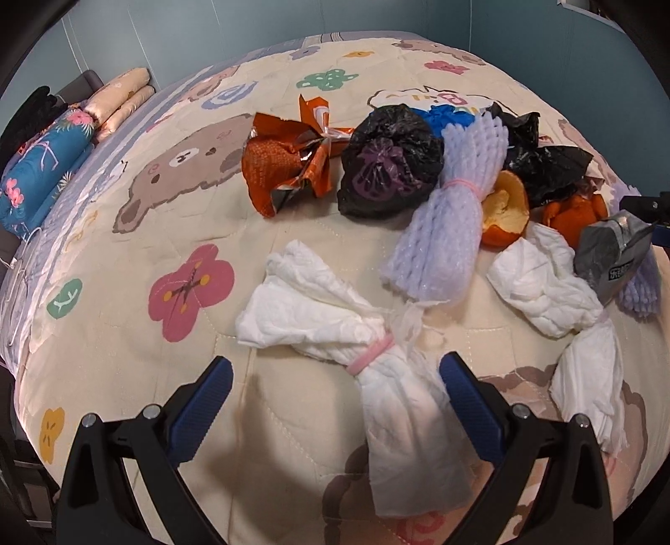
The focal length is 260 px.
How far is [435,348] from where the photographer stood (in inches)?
4.64

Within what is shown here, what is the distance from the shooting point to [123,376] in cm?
13.1

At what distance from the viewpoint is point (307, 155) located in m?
0.17

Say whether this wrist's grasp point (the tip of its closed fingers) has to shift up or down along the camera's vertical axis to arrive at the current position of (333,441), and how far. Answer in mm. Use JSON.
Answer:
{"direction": "down", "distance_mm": 37}

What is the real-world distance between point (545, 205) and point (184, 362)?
0.27 metres

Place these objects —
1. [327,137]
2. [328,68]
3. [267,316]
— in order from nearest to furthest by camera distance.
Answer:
1. [267,316]
2. [327,137]
3. [328,68]

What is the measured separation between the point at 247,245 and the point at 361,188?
3.46 inches

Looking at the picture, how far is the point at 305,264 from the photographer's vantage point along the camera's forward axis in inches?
4.92

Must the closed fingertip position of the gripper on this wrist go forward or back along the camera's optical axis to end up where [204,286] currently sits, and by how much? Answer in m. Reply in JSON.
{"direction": "forward", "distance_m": 0.029}

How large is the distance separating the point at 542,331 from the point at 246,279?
18.2 centimetres

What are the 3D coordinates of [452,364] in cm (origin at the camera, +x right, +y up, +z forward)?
(4.9, -3.3, 9.6)

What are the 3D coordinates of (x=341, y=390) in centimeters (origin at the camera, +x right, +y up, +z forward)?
(0.3, -5.0, 11.5)

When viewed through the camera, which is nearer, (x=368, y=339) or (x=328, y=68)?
(x=368, y=339)

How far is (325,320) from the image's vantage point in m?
0.11

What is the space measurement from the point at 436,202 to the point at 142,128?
0.98 m

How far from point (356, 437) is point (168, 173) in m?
0.35

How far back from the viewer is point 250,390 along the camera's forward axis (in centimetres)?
12.0

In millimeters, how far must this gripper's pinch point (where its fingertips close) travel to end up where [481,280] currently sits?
93

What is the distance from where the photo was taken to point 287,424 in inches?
4.28

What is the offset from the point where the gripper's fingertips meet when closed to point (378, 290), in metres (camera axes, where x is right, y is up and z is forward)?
(0.024, 0.032, 0.010)

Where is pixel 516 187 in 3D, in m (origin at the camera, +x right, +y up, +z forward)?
(0.124, 0.066, 0.133)

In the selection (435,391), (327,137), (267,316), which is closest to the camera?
(435,391)

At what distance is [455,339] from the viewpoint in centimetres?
11.8

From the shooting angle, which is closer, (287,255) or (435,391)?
(435,391)

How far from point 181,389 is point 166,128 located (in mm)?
513

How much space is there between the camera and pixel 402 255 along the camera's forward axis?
0.412ft

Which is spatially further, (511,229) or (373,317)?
(511,229)
